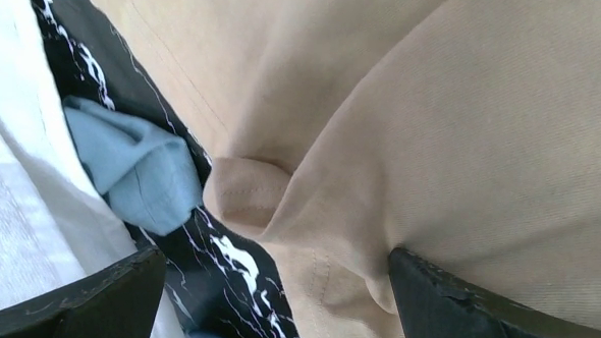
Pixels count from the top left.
- If you were aiming the camera, would you swing it right or left to put the white cloth at pixel (35,228) dead centre?
- left
- Ignoring the half of the frame that the part of the white cloth at pixel (35,228) is in, which half remains to look at, left or right?
- right
